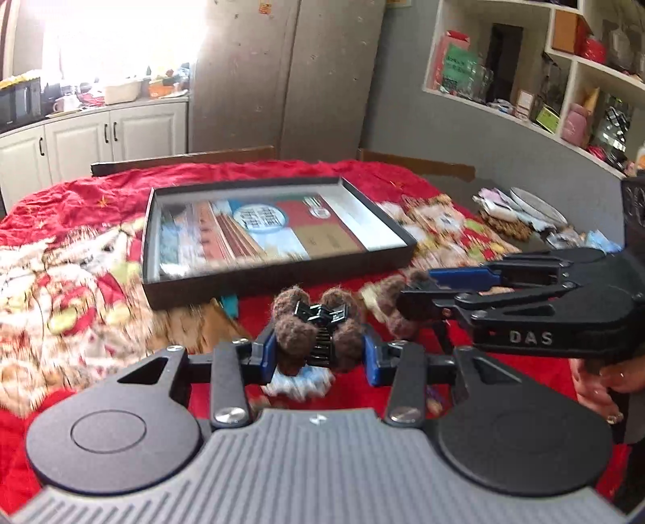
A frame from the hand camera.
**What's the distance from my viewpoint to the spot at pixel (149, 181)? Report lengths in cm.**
About 48.2 centimeters

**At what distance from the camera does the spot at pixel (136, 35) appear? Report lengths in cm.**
About 130.0 centimeters

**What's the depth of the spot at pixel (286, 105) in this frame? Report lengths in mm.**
About 1326 millimeters

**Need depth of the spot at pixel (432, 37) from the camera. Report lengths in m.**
About 1.071 meters

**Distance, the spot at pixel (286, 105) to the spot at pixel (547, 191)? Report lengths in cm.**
About 119.5 centimeters

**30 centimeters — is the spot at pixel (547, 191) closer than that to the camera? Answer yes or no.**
No

